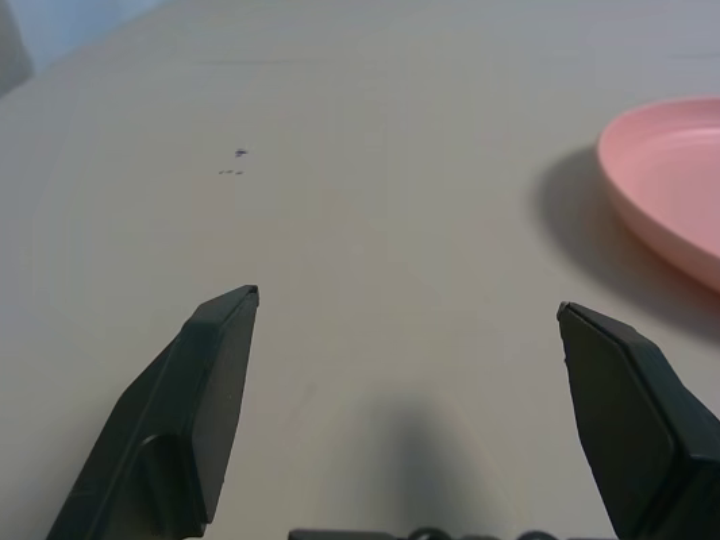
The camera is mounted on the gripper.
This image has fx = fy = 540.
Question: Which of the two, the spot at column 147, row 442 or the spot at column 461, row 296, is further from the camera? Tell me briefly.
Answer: The spot at column 461, row 296 is the farther one.

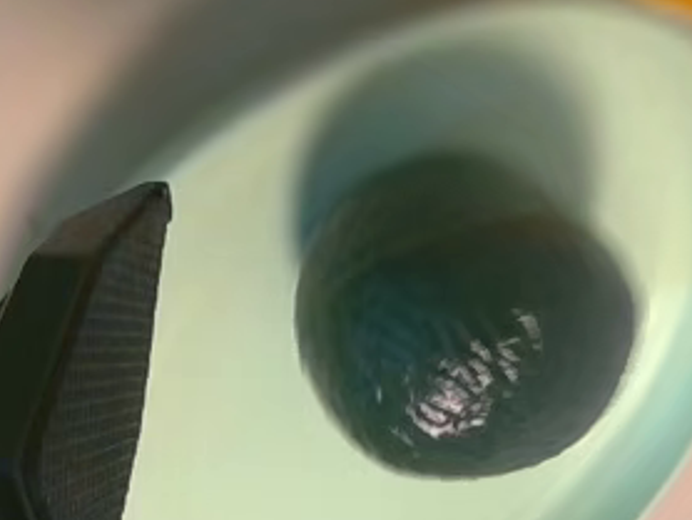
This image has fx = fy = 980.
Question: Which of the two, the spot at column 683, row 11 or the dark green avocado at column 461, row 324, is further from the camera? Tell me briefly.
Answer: The spot at column 683, row 11 is the farther one.

